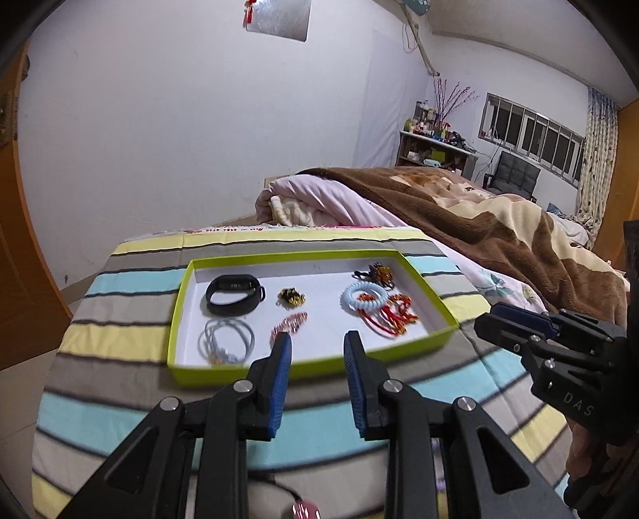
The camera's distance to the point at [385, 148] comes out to 6.8 ft.
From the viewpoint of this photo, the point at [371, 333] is 0.8 ft away.
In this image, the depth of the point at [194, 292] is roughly 0.9 ft.
